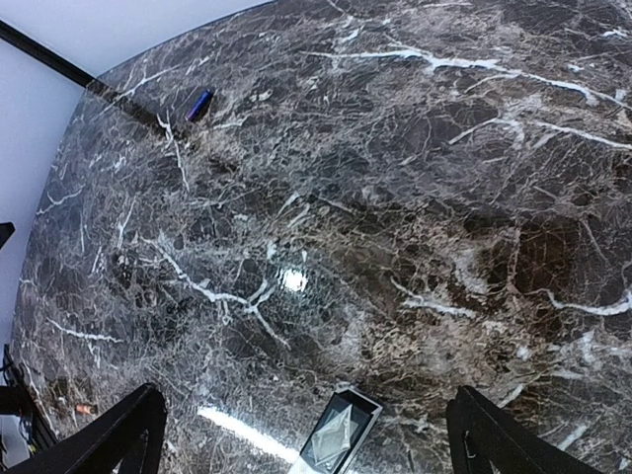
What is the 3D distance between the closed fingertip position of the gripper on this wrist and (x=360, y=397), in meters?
0.127

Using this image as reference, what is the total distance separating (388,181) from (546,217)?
0.114 meters

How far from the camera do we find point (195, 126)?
365 mm

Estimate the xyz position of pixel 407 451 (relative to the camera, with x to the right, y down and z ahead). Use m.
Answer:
(0.065, 0.137, 0.181)

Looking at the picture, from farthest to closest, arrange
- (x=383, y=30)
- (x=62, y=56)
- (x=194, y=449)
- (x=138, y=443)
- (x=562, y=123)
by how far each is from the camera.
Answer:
1. (x=62, y=56)
2. (x=383, y=30)
3. (x=194, y=449)
4. (x=562, y=123)
5. (x=138, y=443)

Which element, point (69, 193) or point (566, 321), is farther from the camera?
point (69, 193)

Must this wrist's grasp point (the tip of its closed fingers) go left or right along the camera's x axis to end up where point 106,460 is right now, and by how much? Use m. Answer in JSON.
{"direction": "left", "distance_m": 0.048}

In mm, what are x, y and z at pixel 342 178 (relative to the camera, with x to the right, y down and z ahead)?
(27, -46, 255)

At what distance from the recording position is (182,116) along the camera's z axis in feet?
1.267

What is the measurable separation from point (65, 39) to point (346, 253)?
2.627ft

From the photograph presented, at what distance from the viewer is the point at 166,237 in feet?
1.107

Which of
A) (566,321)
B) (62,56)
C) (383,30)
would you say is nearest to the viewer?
(566,321)

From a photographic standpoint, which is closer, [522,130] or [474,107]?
[522,130]

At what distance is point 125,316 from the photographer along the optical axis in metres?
0.342

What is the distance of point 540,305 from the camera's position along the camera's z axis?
168 millimetres

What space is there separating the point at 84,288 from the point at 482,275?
1.572 ft

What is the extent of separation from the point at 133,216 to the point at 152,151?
88mm

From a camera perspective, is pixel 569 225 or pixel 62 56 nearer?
pixel 569 225

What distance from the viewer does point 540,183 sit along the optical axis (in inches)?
7.25

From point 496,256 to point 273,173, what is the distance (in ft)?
0.626

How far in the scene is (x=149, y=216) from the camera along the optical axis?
362mm

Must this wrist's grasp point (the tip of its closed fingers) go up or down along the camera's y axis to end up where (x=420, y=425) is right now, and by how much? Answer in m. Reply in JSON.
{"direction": "down", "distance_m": 0.066}

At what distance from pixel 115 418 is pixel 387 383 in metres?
0.172

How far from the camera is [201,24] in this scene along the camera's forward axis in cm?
46.4

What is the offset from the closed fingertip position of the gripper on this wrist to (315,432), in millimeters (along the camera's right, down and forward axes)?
(5, 69, 94)

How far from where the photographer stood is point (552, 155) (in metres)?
0.183

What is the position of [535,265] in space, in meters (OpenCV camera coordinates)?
(0.141, 0.017, 0.176)
